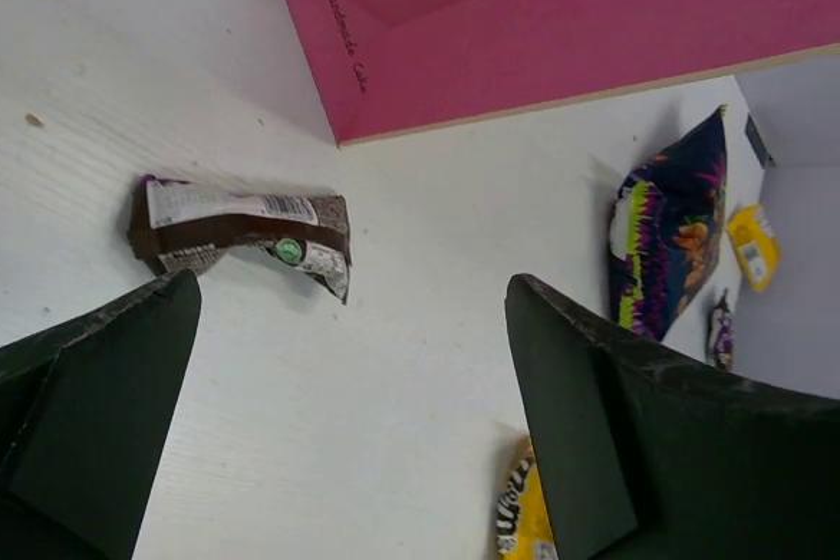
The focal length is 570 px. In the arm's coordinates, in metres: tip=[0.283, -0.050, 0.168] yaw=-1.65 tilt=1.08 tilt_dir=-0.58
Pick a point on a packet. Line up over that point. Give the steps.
Packet: pixel (187, 223)
Going straight down, the gripper lands at: (166, 258)
Gap right in the image ≈ 0.009 m
Gap up in the image ≈ 0.016 m
Image right, in the arm's axes = (cos(yaw), sin(yaw)) = (cos(-1.65), sin(-1.65)) = (-0.079, -0.997)
Image up, in the arm's axes = (-sin(yaw), cos(yaw)) = (0.997, -0.079)
Move = gap right * image right + gap up * image up = 0.009 * (-0.079, -0.997) + 0.016 * (0.997, -0.079) = (0.015, -0.010) m
New position = tip + move = (0.283, -0.050) + (0.015, -0.010) = (0.298, -0.060) m
Length of the move = sqrt(0.015^2 + (-0.010)^2) = 0.018 m
Lined up before the move (within 0.02 m)? 0.018 < 0.02, so yes
